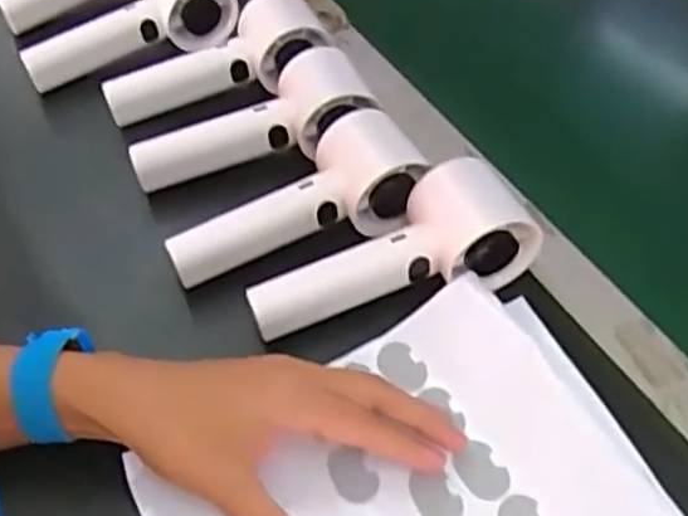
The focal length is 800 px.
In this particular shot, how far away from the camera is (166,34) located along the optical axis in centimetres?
58.8

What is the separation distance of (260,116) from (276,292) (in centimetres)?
12.8

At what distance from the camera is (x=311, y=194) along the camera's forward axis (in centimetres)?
45.5

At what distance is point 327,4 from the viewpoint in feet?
2.107

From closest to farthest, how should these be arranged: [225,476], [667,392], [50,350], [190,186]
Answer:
[225,476], [50,350], [667,392], [190,186]

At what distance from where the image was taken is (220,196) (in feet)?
1.698

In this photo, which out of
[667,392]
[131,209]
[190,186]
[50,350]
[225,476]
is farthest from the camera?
[131,209]

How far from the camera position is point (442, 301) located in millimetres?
437

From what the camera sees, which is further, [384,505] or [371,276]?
[371,276]

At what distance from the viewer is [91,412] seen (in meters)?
0.352

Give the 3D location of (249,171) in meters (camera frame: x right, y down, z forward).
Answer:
(-0.062, -0.057, 0.519)

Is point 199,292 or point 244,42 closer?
point 199,292

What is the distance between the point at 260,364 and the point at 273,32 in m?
0.265

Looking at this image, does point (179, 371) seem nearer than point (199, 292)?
Yes

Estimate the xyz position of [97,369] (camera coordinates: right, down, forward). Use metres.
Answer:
(-0.113, 0.051, 0.365)

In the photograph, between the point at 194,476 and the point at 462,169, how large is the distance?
21.8 centimetres

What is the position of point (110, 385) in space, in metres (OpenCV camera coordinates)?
(-0.105, 0.057, 0.357)

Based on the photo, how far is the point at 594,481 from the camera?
0.379 m

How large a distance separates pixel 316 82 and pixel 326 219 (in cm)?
10.7

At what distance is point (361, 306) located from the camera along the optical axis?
17.35 inches

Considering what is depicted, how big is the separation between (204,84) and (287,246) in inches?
6.06

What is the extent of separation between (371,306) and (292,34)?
209mm

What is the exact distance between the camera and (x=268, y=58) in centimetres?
54.4
